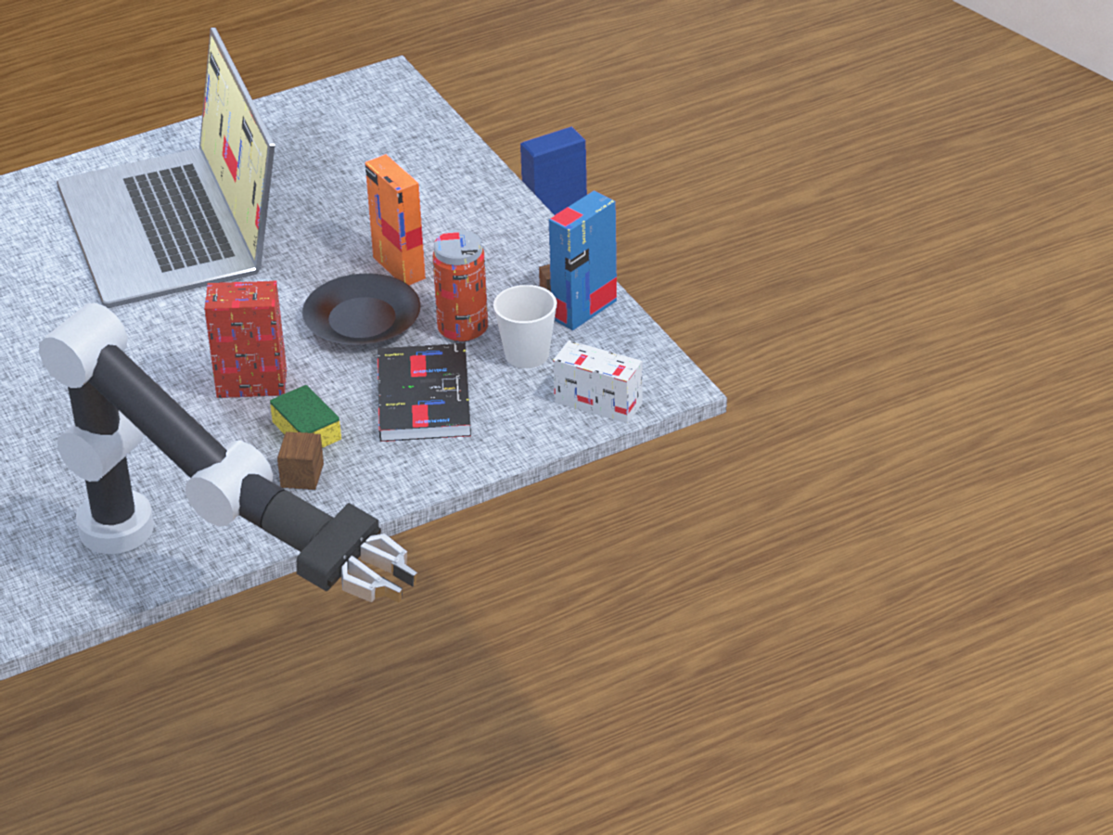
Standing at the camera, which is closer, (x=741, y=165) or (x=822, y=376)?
(x=822, y=376)

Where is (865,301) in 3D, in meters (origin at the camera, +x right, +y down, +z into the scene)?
(0.628, -0.234, 5.357)

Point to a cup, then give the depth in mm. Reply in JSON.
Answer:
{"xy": [525, 324], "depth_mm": 3645}

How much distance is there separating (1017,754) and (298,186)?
1.514m

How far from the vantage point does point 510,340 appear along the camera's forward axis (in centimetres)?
367.9

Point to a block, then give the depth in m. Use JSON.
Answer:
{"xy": [300, 460], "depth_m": 3.489}

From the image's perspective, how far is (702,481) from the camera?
4941 mm

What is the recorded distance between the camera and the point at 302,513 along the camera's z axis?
3.213 meters

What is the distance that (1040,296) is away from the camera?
17.574 feet

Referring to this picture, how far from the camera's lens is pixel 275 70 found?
20.017 feet

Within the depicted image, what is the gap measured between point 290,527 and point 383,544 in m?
0.114

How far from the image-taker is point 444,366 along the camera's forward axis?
3.686m

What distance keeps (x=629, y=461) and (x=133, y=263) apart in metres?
1.361

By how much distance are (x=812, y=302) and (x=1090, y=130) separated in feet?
2.936

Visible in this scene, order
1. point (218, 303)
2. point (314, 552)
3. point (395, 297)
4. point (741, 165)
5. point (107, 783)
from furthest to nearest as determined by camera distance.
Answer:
point (741, 165), point (107, 783), point (395, 297), point (218, 303), point (314, 552)

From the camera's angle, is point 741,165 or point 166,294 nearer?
point 166,294

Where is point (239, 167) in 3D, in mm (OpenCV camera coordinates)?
(-471, -372, 3929)

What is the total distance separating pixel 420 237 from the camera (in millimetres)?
3830

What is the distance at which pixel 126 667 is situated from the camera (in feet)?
15.093
